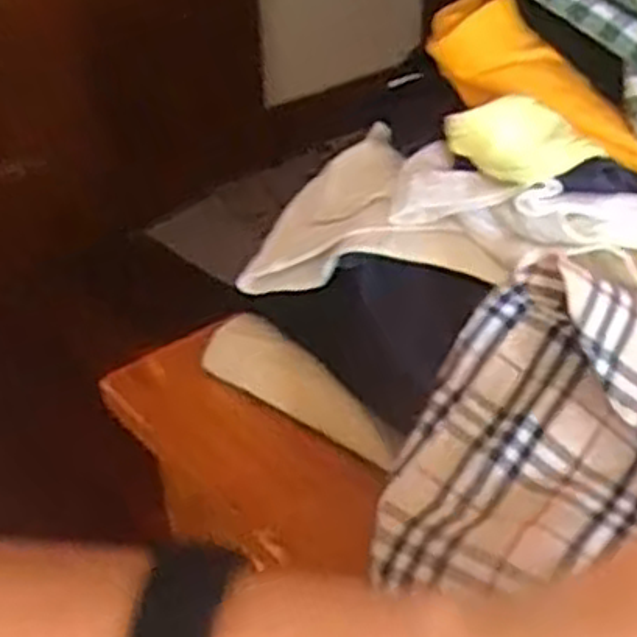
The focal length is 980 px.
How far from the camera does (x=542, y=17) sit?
1.434ft

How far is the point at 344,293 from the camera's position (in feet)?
1.547

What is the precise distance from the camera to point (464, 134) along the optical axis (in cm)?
40.6

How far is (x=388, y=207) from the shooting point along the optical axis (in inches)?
18.06

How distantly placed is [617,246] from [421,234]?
90 millimetres

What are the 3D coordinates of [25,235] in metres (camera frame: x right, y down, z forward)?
(-0.393, -0.114, 1.391)

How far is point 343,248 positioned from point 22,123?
89.7 centimetres

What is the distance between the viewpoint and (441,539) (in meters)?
0.350

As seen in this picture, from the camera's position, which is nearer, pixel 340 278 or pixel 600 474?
pixel 600 474

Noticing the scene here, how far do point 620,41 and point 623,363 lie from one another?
0.459 feet

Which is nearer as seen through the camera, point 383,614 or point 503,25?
point 383,614

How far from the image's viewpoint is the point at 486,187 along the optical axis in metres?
0.433

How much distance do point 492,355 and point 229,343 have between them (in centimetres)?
15.7

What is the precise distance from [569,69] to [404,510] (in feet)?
0.719

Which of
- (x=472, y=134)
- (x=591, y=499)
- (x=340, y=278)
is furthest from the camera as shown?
(x=340, y=278)

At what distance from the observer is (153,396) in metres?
0.520

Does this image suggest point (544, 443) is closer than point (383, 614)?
No

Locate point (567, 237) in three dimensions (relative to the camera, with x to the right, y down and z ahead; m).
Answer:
(0.105, -0.034, 0.405)

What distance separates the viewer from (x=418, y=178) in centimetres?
45.1

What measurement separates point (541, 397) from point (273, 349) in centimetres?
15.5

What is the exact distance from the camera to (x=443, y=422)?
38.6 centimetres

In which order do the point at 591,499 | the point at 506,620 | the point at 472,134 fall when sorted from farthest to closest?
the point at 472,134
the point at 591,499
the point at 506,620

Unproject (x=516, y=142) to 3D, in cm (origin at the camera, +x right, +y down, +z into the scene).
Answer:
(8.4, -7.4, 40.7)
